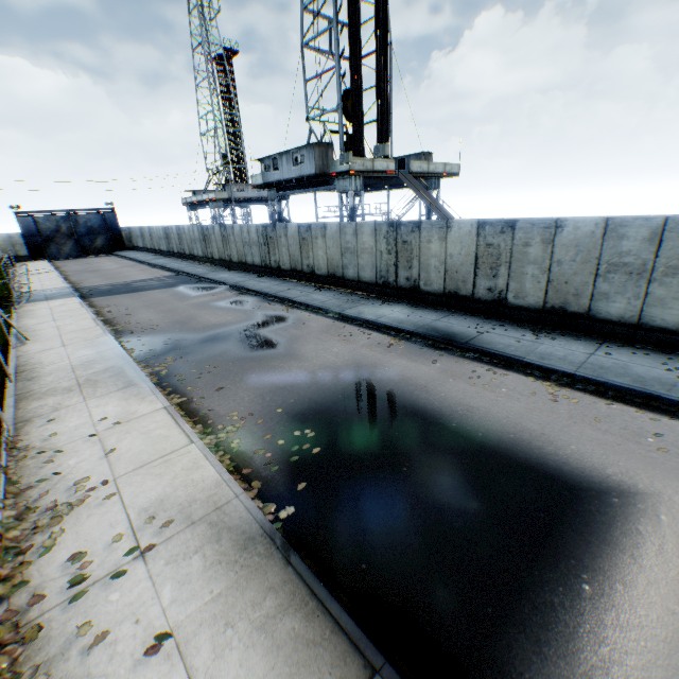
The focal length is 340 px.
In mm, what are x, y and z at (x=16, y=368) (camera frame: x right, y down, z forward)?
(-10155, 917, 10672)

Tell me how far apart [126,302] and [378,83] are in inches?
954

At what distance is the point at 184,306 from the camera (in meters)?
17.8

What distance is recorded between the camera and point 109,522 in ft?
16.3

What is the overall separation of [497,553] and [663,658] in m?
1.60

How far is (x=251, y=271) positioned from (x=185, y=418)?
62.8 ft

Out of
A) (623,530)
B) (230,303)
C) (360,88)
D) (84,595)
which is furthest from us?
(360,88)

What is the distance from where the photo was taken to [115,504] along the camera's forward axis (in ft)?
17.4

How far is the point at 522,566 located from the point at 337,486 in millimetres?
2722

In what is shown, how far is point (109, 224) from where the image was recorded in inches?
1945

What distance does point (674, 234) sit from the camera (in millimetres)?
8422

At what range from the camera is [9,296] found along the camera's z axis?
2286 cm

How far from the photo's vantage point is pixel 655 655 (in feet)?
11.0

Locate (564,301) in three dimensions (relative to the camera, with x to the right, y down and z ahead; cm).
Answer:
(706, -118, 1062)

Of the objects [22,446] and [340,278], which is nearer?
[22,446]

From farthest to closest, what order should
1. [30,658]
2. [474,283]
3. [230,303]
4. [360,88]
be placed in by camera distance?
[360,88]
[230,303]
[474,283]
[30,658]

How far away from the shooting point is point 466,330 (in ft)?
37.4

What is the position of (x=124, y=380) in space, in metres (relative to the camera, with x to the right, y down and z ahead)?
(-5.96, 1.13, 9.41)

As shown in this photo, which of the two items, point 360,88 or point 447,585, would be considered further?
point 360,88

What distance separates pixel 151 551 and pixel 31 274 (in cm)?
3906

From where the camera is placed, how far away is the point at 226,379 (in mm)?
9547

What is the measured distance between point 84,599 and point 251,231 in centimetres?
2280

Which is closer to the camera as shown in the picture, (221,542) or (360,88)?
(221,542)
